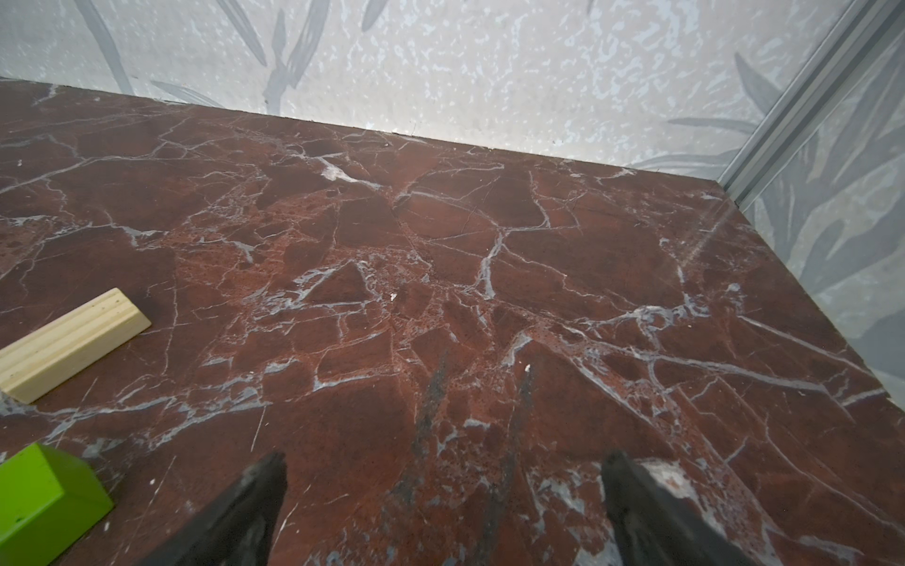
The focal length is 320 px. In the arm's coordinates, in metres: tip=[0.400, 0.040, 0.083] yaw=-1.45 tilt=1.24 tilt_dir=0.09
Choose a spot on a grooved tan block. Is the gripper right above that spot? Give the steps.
Grooved tan block: at (73, 340)
Going straight down, the gripper lands at: (424, 522)
Error right in the picture ≈ -0.196 m
Error up in the picture ≈ 0.073 m
Picture right, in the arm's axes = (cos(yaw), sin(yaw)) = (cos(-1.45), sin(-1.45)) = (0.121, -0.993)
Picture up, in the arm's axes = (-sin(yaw), cos(yaw)) = (0.993, 0.121)
Move = error right × picture right + error up × picture up = -0.196 × (0.121, -0.993) + 0.073 × (0.993, 0.121) = (0.049, 0.203) m
Target = tip + move = (0.400, 0.040) + (0.049, 0.203) = (0.449, 0.243) m
Distance to move = √(0.049² + 0.203²) = 0.209 m
Lined up (within 0.02 m)? 0.209 ≥ 0.02, so no
